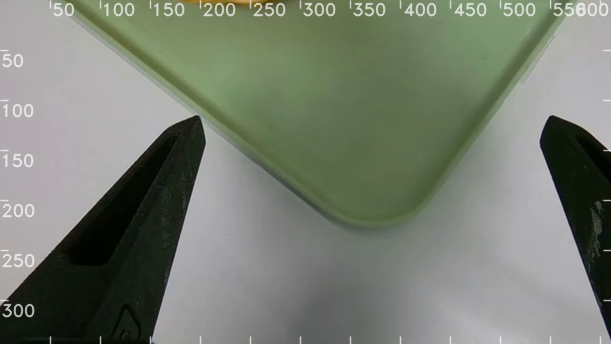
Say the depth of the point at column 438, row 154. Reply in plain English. 8.3 inches.
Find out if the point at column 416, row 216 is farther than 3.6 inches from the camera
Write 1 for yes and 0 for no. 1
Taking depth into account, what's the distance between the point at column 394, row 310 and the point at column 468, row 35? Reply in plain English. Close to 5.6 inches.
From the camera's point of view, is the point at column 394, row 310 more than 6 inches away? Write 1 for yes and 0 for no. 1
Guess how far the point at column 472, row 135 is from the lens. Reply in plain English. The depth is 8.1 inches.
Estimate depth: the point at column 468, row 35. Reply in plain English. Depth: 8.6 inches.
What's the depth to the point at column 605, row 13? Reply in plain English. 8.3 inches, roughly.
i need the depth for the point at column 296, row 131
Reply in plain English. Its depth is about 8.8 inches.
